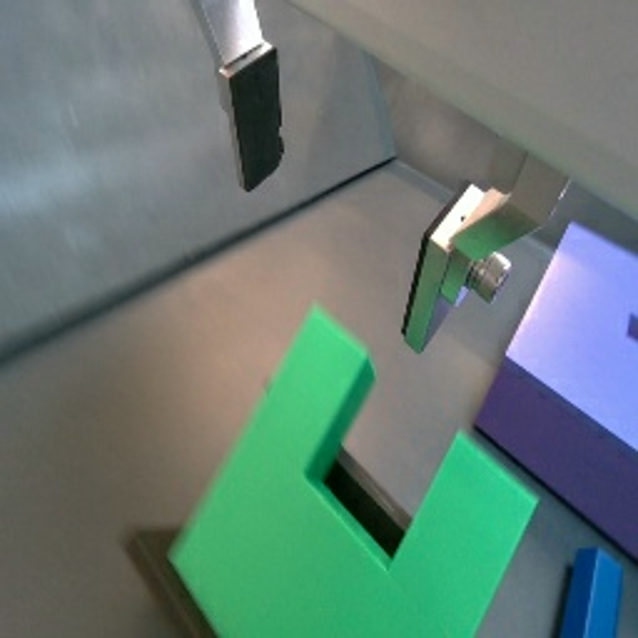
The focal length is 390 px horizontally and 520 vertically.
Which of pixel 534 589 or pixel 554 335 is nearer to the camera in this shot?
pixel 534 589

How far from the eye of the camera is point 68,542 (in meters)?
0.185

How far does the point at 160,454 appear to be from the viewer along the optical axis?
0.727 ft

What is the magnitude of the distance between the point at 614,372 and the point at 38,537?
1.111 feet

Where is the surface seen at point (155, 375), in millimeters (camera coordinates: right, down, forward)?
(-103, 28, 255)

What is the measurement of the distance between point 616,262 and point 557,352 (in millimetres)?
166

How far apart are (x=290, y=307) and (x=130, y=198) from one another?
0.140 metres

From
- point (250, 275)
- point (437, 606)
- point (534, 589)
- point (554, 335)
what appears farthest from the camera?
point (250, 275)

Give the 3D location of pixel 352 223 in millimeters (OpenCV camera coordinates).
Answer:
(45, -79, 429)

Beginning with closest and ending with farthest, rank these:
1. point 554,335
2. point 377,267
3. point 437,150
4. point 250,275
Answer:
point 554,335 < point 250,275 < point 377,267 < point 437,150

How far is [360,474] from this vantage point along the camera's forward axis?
177mm

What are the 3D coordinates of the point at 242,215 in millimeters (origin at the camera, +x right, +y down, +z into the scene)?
(-65, -73, 369)

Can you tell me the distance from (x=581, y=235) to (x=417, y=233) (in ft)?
0.522

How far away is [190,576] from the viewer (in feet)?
0.508

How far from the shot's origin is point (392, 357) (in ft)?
1.004

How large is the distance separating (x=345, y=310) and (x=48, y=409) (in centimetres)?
21.7

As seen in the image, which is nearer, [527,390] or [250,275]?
[527,390]

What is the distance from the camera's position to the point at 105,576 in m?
0.179

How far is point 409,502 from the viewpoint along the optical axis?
231 mm

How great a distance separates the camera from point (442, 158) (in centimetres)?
52.8

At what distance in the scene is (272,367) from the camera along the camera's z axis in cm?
27.8

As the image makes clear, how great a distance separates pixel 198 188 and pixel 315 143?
0.166 metres

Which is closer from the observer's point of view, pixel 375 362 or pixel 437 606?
pixel 437 606
